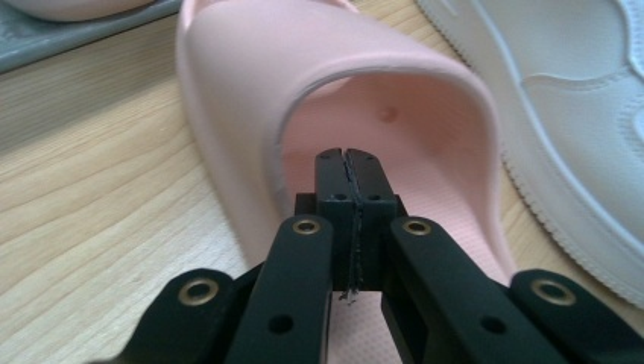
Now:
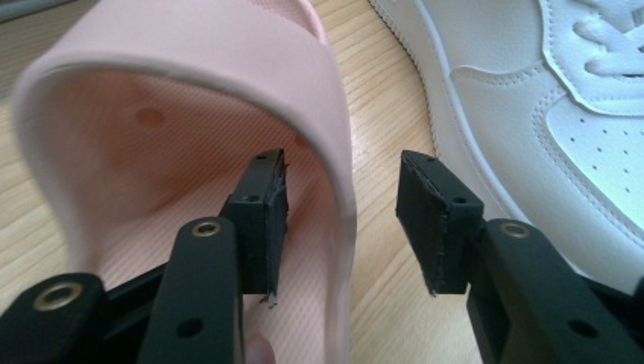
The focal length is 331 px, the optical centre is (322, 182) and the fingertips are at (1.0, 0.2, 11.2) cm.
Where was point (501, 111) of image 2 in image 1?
[582, 115]
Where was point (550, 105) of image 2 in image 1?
[637, 108]
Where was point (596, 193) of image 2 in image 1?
out of view
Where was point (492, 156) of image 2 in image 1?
[572, 159]
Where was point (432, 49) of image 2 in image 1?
[498, 59]
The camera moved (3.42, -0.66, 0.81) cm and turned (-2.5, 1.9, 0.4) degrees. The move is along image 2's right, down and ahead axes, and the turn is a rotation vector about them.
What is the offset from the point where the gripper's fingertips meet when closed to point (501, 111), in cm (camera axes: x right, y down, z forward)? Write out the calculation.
In image 1: (582, 115)
Lens distortion: small
Corrected for the turn = (582, 115) rotated by (2.5, -1.9, -0.4) degrees = (567, 100)
Parallax in x = 567 - 501 = 66 px
Pixels from centre = 567 - 322 = 245 px
Depth = (focal length · move right - pixels from centre · move ahead) / parallax = (331 · 3.42 - 245 · 0.81) / 66 = (1132.02 - 198.45) / 66 = 933.57 / 66 = 14.1 cm
Right of the camera = (x - centre x) · depth / focal length = (501 - 322) · 14.1 / 331 = 7.6 cm
Down from the camera = (y - centre y) · depth / focal length = (111 - 182) · 14.1 / 331 = -3.0 cm
From the fingertips = (right, down, depth) - fingertips = (7.6, -3.0, 14.1) - (1.0, 0.2, 11.2) = (6.6, -3.2, 2.9) cm
Is that point where the fingertips would close? no
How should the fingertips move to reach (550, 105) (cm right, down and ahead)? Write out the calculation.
In image 1: (637, 108)
Lens distortion: small
Corrected for the turn = (637, 108) rotated by (2.5, -1.9, -0.4) degrees = (619, 93)
Parallax in x = 619 - 550 = 69 px
Pixels from centre = 619 - 322 = 297 px
Depth = (focal length · move right - pixels from centre · move ahead) / parallax = (331 · 3.42 - 297 · 0.81) / 69 = (1132.02 - 240.57) / 69 = 891.45 / 69 = 12.9 cm
Right of the camera = (x - centre x) · depth / focal length = (550 - 322) · 12.9 / 331 = 8.9 cm
Down from the camera = (y - centre y) · depth / focal length = (105 - 182) · 12.9 / 331 = -3.0 cm
From the fingertips = (right, down, depth) - fingertips = (8.9, -3.0, 12.9) - (1.0, 0.2, 11.2) = (7.9, -3.2, 1.7) cm
Is that point where the fingertips would close? no
